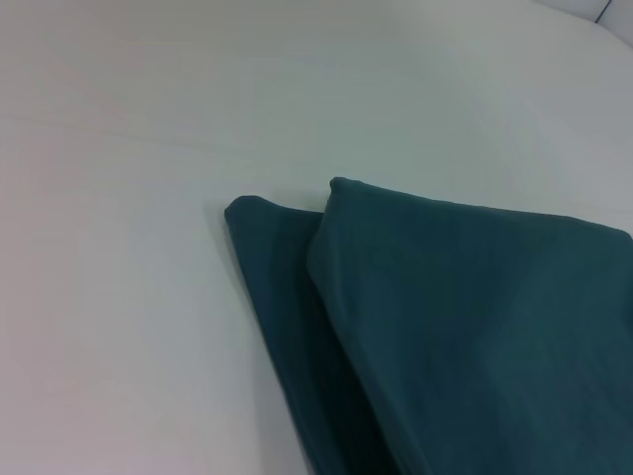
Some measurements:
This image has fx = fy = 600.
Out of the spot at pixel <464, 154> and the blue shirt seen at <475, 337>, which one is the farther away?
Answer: spot at pixel <464, 154>
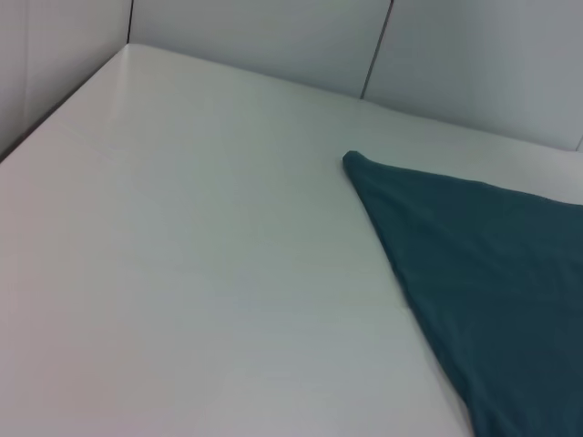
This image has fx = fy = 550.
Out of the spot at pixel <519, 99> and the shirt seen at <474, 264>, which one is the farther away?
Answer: spot at pixel <519, 99>
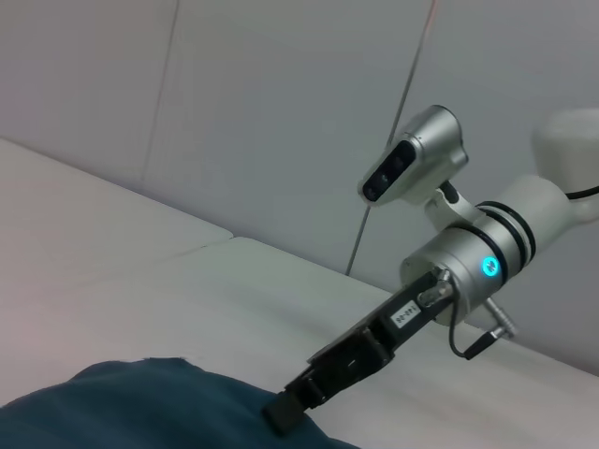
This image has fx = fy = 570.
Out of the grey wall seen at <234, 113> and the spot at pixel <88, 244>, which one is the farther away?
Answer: grey wall seen at <234, 113>
